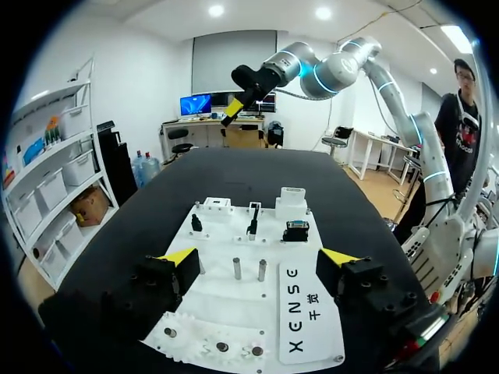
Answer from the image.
Verify: width of the dark socket > 0.06 metres? (yes/no)
no

